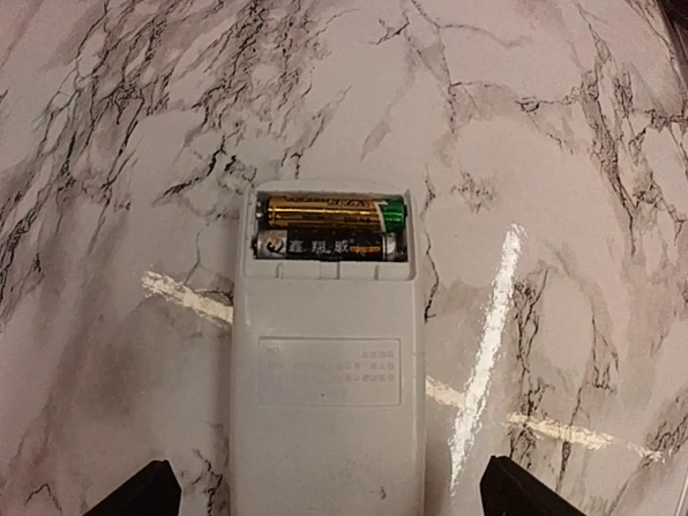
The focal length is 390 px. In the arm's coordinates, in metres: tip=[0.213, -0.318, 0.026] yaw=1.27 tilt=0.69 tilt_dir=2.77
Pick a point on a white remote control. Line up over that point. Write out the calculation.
White remote control: pixel (328, 391)
Where the gripper would land: (329, 485)
Error right in the image ≈ 0.001 m
Error up in the image ≈ 0.025 m
Image right, in the arm's axes = (cos(yaw), sin(yaw)) = (cos(1.27), sin(1.27)) = (0.296, 0.955)
Image up, in the arm's axes = (-sin(yaw), cos(yaw)) = (-0.955, 0.296)
Move = error right × image right + error up × image up = 0.001 × (0.296, 0.955) + 0.025 × (-0.955, 0.296) = (-0.024, 0.008) m
Goal = tip + move = (0.213, -0.318) + (-0.024, 0.008) = (0.189, -0.310) m
Length of the move = √((-0.024)² + 0.008²) = 0.025 m
Lined up before moving (within 0.02 m)? 0.025 ≥ 0.02, so no
